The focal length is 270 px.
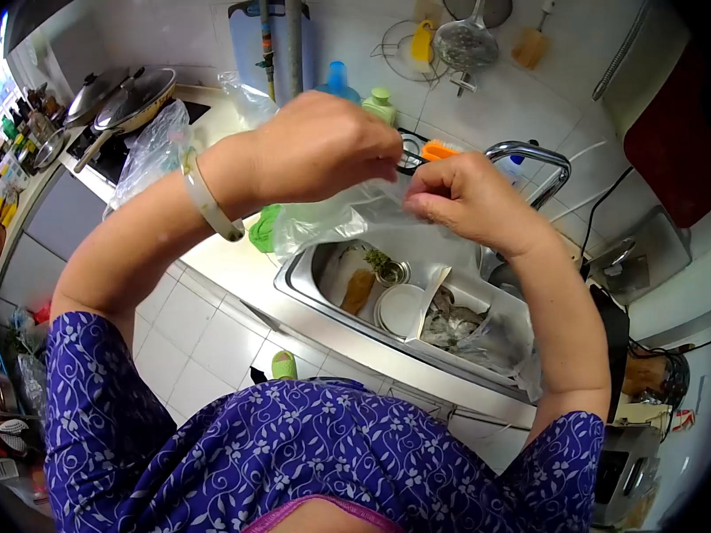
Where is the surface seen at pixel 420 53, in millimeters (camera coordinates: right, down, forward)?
(136, -424, 410)

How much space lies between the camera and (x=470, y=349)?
46.5cm

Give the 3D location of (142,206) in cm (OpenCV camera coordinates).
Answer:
(-14.2, -4.0, 13.9)

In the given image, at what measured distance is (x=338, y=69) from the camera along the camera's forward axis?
492mm

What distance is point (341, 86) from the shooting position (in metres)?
0.523

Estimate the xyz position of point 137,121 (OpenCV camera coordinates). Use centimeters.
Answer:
(-61.8, -41.4, 50.5)

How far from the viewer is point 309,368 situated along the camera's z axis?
1195mm

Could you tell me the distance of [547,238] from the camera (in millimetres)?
174

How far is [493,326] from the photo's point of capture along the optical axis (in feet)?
1.609

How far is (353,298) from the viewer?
2.395 ft

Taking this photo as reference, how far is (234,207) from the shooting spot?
0.167 meters

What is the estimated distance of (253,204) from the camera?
17.2 cm
